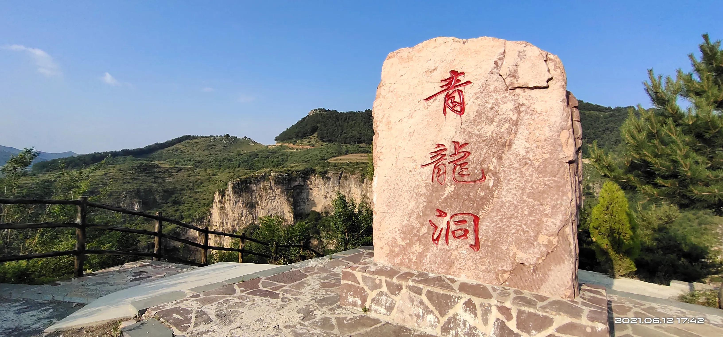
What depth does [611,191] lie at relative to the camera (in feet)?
22.3

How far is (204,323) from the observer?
2.89 metres

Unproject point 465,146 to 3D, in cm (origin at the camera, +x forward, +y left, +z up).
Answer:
(293, -90, 19)

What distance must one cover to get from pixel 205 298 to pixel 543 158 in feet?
11.3

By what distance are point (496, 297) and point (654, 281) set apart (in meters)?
7.74

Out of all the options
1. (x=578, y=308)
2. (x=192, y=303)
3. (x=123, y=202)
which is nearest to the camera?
(x=578, y=308)

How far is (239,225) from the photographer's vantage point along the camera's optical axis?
34.2 meters

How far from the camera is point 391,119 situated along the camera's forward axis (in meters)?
3.36

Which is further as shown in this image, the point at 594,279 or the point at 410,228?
the point at 594,279

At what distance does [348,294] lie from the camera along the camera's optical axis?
10.7 feet

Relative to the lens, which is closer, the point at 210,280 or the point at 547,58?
the point at 547,58

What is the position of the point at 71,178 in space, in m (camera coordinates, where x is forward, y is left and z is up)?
(8.37, 7.17, -0.24)

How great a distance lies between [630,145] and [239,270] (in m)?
7.27

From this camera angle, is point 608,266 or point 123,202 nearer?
point 608,266

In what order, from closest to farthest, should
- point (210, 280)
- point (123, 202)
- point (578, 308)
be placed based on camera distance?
point (578, 308)
point (210, 280)
point (123, 202)

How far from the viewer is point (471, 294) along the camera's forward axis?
2588 mm

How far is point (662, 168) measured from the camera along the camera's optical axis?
5777mm

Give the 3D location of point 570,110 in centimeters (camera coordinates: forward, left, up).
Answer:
(271, -168, 46)

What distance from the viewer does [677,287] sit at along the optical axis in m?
5.92

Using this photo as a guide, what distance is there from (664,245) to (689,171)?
3.70 m

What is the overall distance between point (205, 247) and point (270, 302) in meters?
3.37

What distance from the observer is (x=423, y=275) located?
9.79ft

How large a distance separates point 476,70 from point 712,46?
6.21 metres
